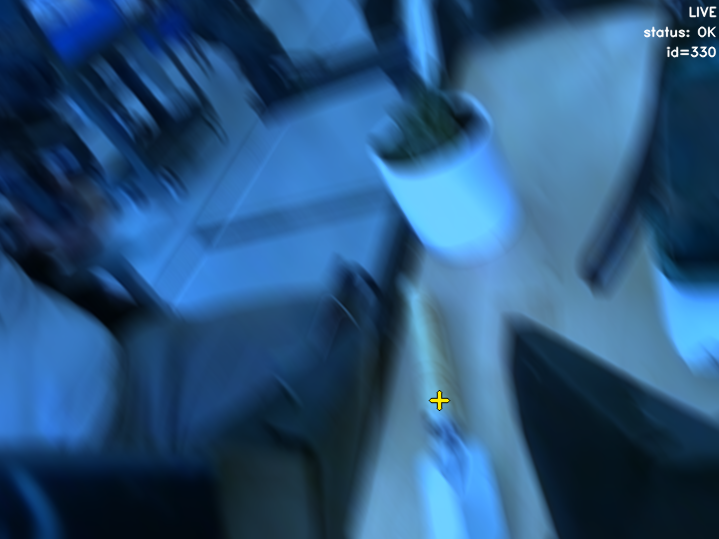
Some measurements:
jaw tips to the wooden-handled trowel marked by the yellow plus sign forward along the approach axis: 11 centimetres.
